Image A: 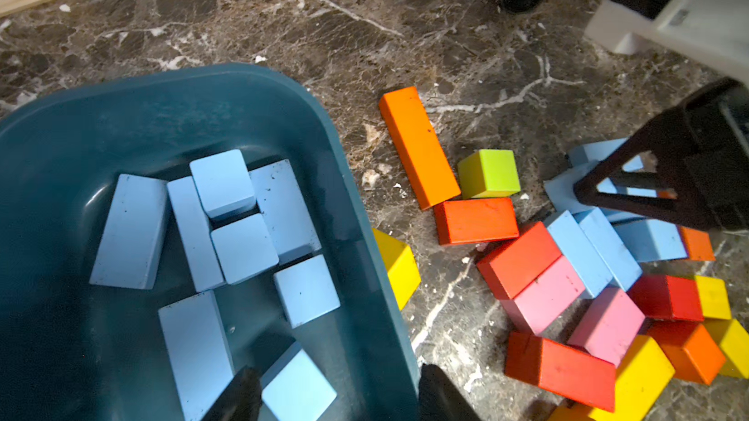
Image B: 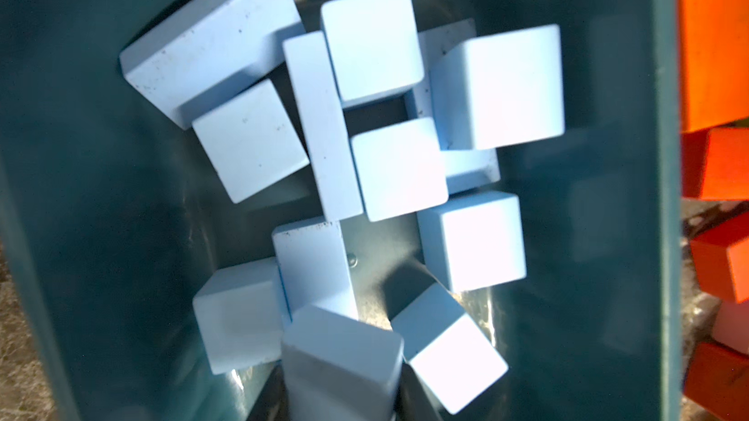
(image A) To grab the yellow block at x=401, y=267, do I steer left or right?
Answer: Right.
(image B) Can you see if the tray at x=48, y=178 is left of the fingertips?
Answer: Yes.
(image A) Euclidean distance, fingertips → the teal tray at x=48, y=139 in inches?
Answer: ~6.5in.
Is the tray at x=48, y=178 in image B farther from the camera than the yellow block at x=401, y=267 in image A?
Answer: No.
